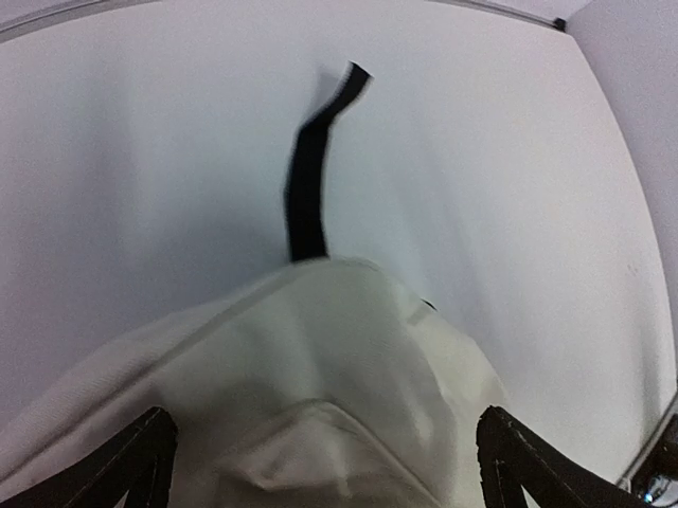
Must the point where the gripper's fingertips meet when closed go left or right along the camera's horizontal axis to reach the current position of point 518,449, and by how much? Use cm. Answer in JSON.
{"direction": "right", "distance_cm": 4.6}

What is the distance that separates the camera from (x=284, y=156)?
0.259 metres

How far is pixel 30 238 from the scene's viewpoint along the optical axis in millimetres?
189

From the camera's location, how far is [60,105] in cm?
20.9

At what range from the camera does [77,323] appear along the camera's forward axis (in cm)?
19.2

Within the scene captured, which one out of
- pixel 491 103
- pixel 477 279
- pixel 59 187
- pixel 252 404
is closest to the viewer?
pixel 252 404

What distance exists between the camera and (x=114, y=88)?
22.5cm

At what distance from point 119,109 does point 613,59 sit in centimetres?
75.4

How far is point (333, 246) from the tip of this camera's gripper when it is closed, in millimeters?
173

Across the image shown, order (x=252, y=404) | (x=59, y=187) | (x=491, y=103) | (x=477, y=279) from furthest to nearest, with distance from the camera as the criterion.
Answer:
(x=491, y=103)
(x=477, y=279)
(x=59, y=187)
(x=252, y=404)

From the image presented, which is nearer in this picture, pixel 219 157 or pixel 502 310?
pixel 219 157

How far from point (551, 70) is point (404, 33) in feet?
0.880

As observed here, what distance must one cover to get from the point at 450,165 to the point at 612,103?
1.596ft

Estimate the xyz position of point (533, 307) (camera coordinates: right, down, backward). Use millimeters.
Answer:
(199, 59, -313)

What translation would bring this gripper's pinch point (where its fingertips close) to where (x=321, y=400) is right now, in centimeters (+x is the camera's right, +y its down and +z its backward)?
(-0.5, 2.9, -8.5)

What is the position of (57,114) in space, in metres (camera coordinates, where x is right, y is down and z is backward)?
(-0.207, -0.101, -0.207)

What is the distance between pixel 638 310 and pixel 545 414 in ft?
0.870

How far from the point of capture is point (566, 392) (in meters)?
0.313

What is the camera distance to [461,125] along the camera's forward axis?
1.066 ft

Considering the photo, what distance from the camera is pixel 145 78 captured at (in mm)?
235

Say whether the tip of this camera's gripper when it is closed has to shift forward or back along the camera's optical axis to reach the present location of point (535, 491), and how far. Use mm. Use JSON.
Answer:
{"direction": "back", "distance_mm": 33}

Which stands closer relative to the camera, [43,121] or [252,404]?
[252,404]

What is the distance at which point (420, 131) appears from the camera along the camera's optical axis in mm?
305

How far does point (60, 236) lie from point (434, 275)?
0.281 metres

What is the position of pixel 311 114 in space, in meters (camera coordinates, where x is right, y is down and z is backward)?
(-0.014, -0.105, -0.273)

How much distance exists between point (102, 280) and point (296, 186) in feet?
0.494

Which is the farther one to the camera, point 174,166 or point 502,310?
point 502,310
